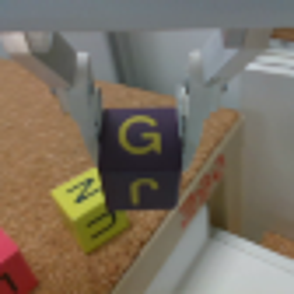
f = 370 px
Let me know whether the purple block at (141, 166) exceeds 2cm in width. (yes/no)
Yes.
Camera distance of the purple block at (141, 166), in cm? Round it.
Around 18cm.
